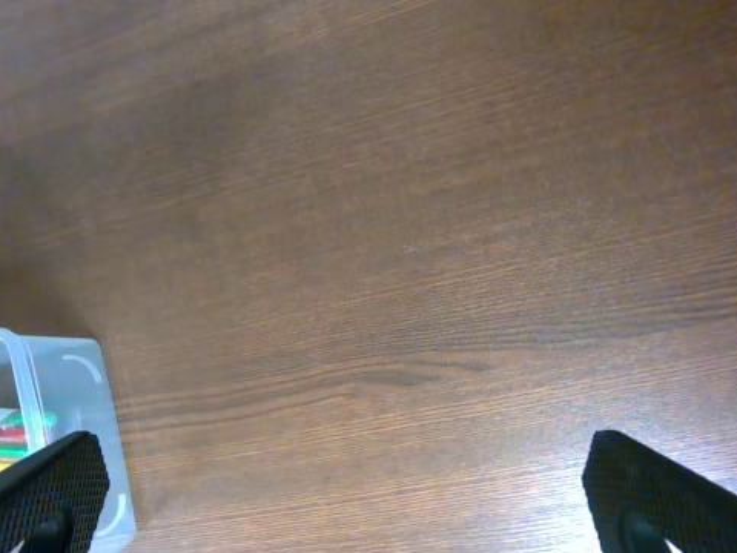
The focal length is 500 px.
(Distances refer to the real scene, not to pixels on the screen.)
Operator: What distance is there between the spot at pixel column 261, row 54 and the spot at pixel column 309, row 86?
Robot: Roughly 5.1 cm.
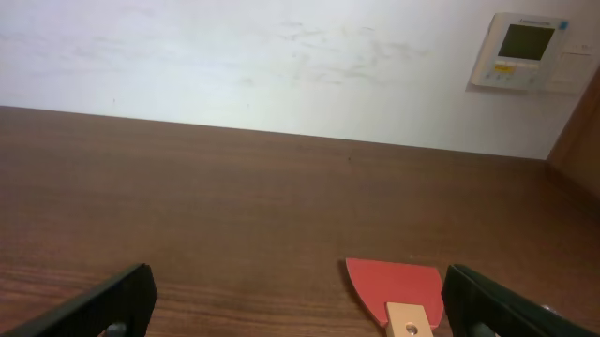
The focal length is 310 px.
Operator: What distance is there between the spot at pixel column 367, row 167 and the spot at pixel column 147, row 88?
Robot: Roughly 45.1 cm.
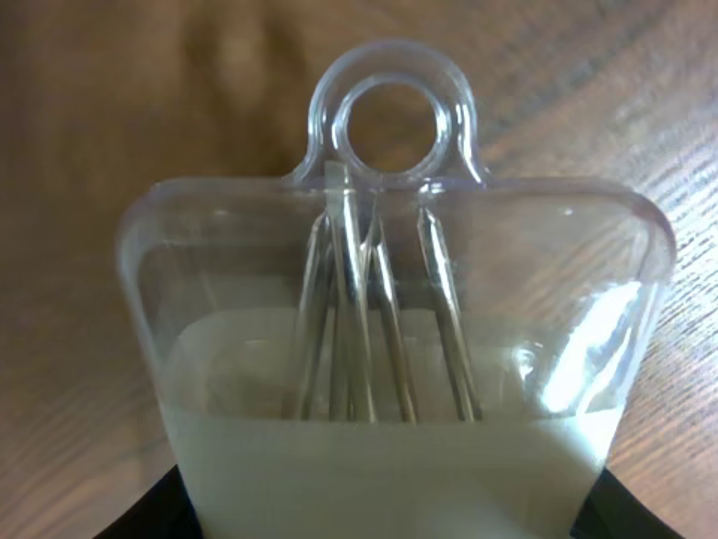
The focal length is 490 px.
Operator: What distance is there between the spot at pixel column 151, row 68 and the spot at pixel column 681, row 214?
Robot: Roughly 10.9 cm.
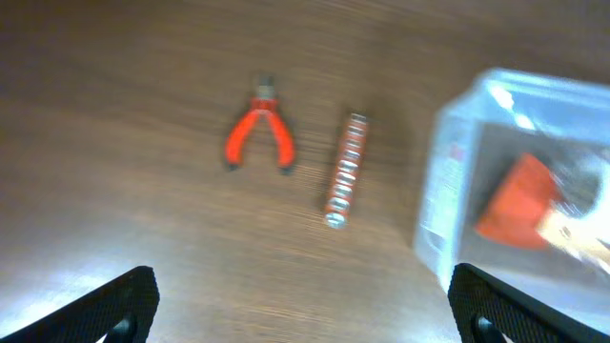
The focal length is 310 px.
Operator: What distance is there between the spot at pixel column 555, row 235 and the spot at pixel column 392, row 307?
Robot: Roughly 18.8 cm.
